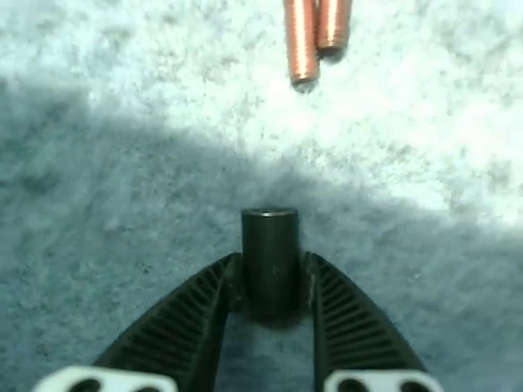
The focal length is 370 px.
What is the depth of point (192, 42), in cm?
11.9
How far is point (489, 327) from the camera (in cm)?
12.0
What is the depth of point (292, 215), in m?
0.112
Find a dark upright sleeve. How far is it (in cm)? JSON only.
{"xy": [270, 233], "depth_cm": 10.8}
